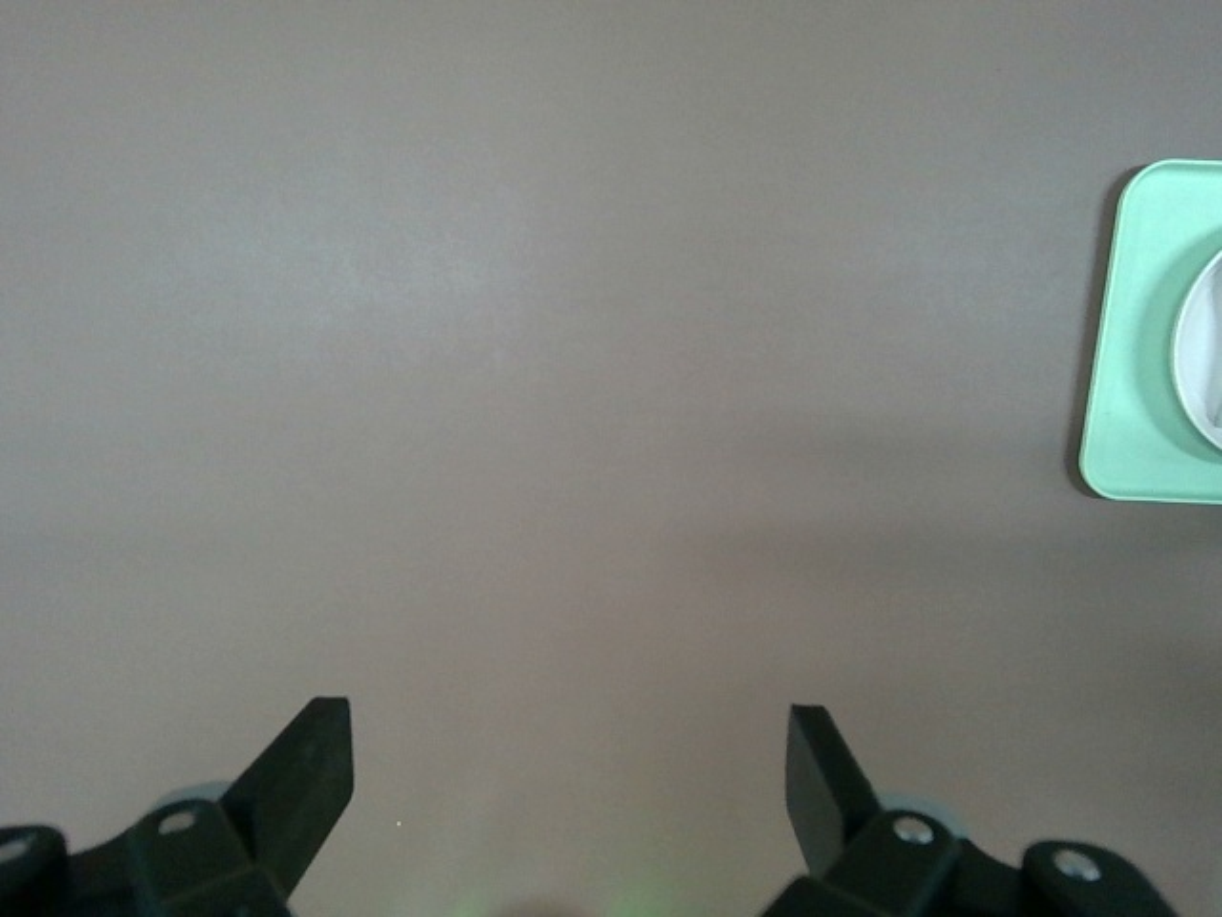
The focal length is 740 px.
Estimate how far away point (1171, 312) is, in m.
0.58
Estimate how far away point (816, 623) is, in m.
0.63
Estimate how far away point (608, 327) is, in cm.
59.5
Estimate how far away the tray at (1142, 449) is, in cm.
58.6
